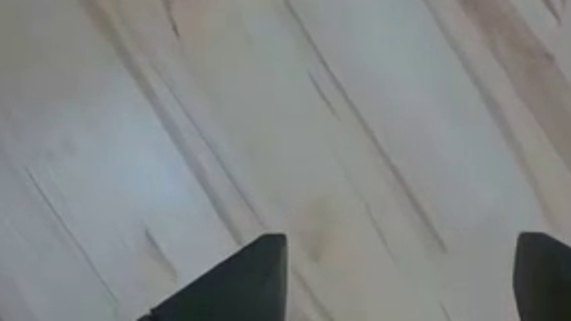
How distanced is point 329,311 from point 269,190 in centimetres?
5.1

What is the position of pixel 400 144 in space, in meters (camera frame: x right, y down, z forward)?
(0.049, -0.007, 0.274)

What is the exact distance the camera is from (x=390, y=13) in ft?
0.943

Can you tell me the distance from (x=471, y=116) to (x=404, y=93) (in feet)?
0.112

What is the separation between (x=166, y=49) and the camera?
25.2 cm

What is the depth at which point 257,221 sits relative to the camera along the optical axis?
24.7 centimetres

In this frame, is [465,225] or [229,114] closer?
[229,114]

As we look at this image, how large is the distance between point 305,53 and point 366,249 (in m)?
0.083

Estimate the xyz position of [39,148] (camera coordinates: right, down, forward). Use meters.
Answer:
(-0.083, -0.004, 0.230)

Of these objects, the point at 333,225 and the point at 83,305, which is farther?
the point at 333,225

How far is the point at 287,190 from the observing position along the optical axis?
0.830ft

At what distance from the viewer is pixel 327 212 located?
25.6cm

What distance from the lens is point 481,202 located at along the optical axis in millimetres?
279

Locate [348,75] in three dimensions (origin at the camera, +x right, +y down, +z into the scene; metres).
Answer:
(0.027, -0.036, 0.273)

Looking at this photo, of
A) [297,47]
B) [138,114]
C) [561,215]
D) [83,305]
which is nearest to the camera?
[83,305]

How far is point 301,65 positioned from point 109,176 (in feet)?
0.287

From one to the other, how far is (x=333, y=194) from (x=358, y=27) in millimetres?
75

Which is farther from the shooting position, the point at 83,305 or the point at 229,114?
the point at 229,114

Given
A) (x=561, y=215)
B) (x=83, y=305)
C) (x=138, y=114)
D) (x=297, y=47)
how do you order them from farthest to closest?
(x=561, y=215) > (x=297, y=47) > (x=138, y=114) > (x=83, y=305)

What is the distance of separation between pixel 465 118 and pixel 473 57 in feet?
0.102

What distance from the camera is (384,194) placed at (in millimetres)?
266

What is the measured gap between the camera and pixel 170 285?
232mm

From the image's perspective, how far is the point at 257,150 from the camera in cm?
25.3
